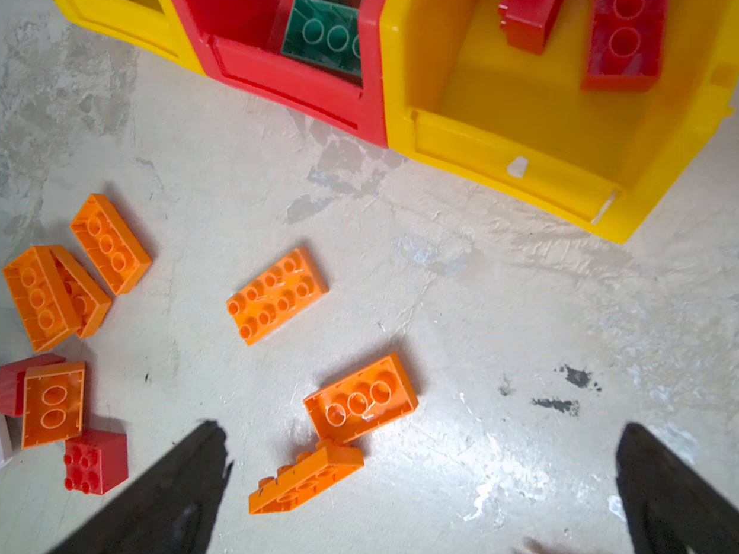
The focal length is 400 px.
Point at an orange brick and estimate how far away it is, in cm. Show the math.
Pixel: (287, 288)
Edges: (261, 275), (291, 317)
Size in pixels = √((291 - 261)² + (317 - 275)²) = 52 px
Physical size ≈ 3.0 cm
Depth = focal length · physical size / size in pixels = 400 · 3.0 / 52 = 23.1 cm
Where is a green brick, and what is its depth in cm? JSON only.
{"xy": [323, 41], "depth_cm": 22.1}
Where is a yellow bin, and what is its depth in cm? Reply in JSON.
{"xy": [489, 112], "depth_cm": 21.6}
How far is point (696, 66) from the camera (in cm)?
13.8
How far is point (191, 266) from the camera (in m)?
0.278
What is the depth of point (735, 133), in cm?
19.1
